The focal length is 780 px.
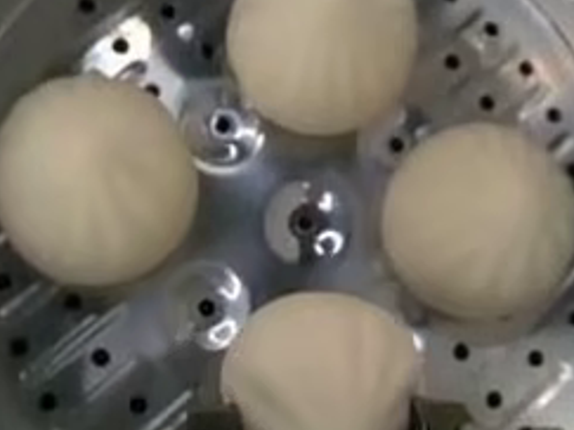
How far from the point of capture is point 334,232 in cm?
31.3

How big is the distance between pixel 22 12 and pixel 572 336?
25.4 cm

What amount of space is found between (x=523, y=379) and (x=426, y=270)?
0.065 m

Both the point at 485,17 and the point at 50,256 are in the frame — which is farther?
the point at 485,17

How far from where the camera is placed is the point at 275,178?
0.315 m

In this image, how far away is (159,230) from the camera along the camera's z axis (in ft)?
0.913

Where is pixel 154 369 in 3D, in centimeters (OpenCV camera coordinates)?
(-5.0, 5.9, 29.4)

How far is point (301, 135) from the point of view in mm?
317

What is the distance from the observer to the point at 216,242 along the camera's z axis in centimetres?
30.7

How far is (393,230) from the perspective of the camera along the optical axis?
296 mm

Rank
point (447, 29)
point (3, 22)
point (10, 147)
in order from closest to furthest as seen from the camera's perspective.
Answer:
point (10, 147) → point (3, 22) → point (447, 29)

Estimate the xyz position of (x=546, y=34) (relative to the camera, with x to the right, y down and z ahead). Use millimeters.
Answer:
(113, -78, 340)

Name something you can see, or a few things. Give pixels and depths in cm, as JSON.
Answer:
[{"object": "resting baozi", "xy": [88, 180], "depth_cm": 26.3}]

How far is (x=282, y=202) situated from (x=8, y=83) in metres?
0.117

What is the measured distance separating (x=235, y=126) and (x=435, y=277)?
0.329 ft

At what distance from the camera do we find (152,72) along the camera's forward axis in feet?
1.044

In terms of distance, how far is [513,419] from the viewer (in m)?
0.305
